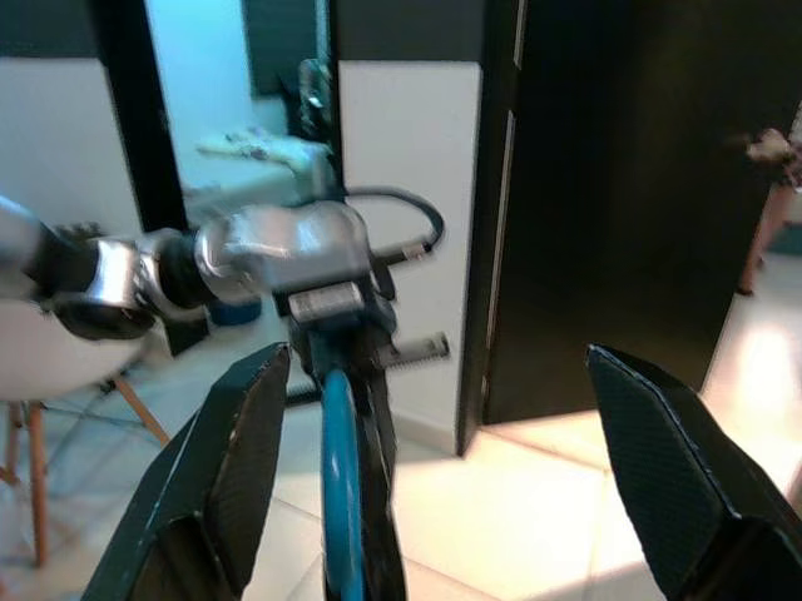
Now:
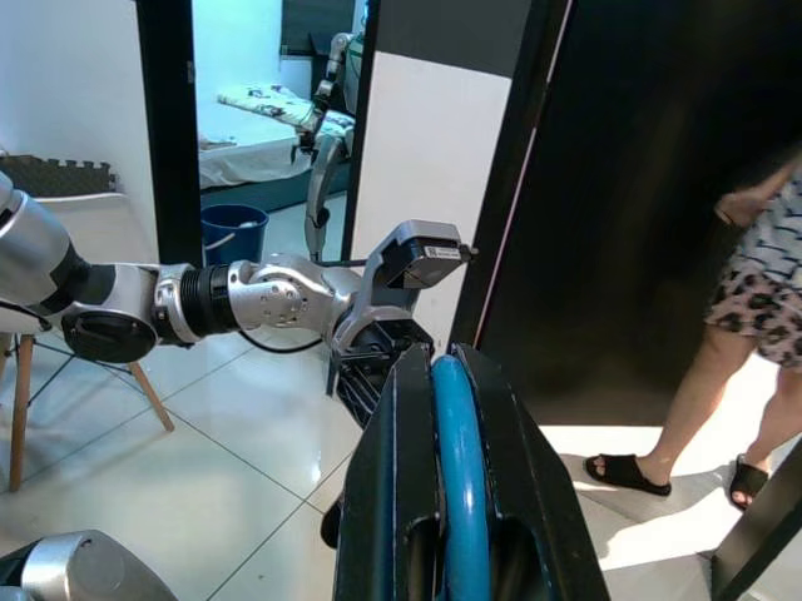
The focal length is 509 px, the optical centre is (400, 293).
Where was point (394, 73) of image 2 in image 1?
[362, 82]
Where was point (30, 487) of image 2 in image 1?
[58, 559]
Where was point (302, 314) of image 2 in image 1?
moved
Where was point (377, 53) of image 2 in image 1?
[341, 62]
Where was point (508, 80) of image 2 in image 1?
[475, 67]
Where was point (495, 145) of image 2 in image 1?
[474, 134]
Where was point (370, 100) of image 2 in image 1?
[342, 111]
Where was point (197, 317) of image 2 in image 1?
moved
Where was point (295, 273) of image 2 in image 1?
moved
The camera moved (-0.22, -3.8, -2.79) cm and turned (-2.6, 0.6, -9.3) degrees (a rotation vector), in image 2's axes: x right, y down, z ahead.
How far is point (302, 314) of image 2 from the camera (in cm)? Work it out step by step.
Same point in image 1: it moved, so can't triangulate
Depth ≈ 41.1 cm
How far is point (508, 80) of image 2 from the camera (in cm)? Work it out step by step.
Same point in image 1: (475, 67)
Lens distortion: small
Without the rotation = (475, 67) rotated by (2.6, -0.6, 9.3) degrees = (509, 54)
Shift in y = 54 − 80 = -26 px
Pixels from centre = 54 − 293 = -239 px
Depth = (focal length × move down − pixels from centre × move ahead) ÷ shift = (509 × (-3.8) − (-239) × (-2.79)) ÷ (-26) = (-1934.2 − 666.81) ÷ (-26) = -2601.01 ÷ (-26) = 100.0 cm
